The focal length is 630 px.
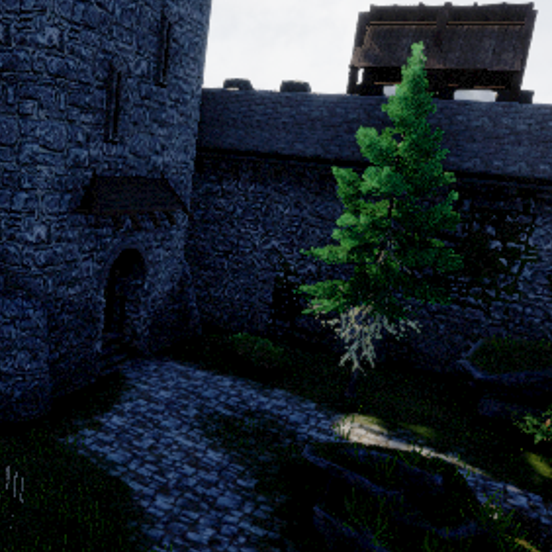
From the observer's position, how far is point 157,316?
23459 mm

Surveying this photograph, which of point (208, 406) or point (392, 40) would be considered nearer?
point (208, 406)

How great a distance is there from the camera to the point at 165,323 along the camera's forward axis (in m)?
24.0

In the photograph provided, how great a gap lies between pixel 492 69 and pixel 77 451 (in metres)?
20.1

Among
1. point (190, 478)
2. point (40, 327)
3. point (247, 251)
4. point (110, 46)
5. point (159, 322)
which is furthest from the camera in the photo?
point (247, 251)

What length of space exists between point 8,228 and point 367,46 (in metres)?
17.4

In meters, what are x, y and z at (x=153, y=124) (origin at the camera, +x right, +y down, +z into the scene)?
(-4.16, -5.06, 20.73)

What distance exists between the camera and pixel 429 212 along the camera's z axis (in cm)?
1886

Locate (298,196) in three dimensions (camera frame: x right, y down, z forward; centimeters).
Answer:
(79, -340, 2799)

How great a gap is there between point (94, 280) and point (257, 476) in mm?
7970

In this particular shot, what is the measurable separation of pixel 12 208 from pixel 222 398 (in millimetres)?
8400

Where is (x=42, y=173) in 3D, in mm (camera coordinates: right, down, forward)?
(-6097, -2671, 15553)

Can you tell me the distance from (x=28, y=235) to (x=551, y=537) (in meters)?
13.8

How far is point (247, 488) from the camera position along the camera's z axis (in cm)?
1408

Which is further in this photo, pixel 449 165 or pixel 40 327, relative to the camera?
pixel 449 165

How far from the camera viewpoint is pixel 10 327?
1528 centimetres

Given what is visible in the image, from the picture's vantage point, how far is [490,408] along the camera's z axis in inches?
827

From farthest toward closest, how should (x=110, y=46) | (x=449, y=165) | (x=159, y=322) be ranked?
(x=449, y=165)
(x=159, y=322)
(x=110, y=46)

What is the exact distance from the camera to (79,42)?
1608 centimetres

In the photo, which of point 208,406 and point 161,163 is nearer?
point 208,406

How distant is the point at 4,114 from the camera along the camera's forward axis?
15384mm

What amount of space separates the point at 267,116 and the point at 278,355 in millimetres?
10824

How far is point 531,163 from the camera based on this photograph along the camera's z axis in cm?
2499
